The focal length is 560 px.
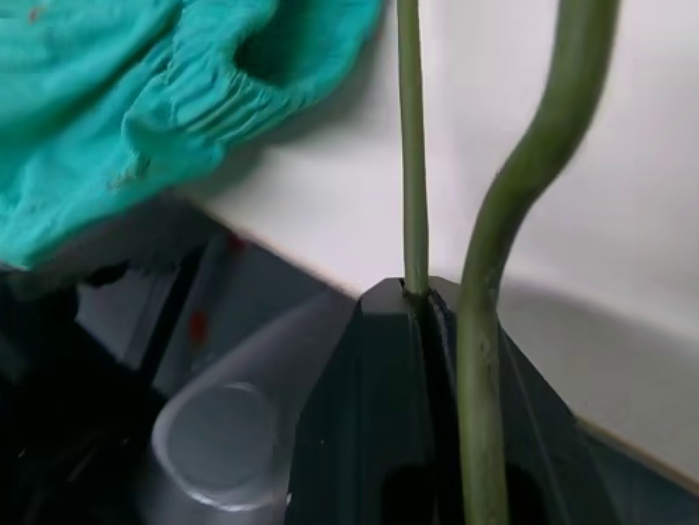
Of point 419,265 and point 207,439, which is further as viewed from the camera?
point 207,439

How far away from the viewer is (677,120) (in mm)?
94

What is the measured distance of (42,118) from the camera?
0.132 meters

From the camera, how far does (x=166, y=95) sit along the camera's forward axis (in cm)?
12.2

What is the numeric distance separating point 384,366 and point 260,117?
72mm

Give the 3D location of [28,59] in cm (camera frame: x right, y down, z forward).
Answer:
(-7.7, -4.9, 13.2)

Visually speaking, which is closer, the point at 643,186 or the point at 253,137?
the point at 643,186

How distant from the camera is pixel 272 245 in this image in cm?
13.6

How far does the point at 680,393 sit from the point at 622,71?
0.189 ft

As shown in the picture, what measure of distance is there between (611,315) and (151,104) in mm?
103

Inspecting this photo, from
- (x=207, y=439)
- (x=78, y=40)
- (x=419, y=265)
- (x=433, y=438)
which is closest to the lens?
(x=433, y=438)

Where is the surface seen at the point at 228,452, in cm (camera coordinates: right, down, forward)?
(-6.2, 9.7, 28.8)

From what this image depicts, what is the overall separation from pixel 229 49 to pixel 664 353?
0.337ft

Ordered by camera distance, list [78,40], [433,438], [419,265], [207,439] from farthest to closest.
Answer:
[207,439], [78,40], [419,265], [433,438]

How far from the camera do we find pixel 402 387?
0.065 meters

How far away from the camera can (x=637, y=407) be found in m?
0.099

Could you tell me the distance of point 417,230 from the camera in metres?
0.095

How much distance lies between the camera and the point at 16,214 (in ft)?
0.448

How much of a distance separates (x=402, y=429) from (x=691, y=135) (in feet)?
0.242

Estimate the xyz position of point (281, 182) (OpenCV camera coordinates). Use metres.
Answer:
(-0.016, -0.019, 0.133)

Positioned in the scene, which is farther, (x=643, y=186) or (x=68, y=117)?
(x=68, y=117)

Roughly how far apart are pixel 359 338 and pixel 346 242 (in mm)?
55

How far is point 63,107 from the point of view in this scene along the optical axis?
131mm
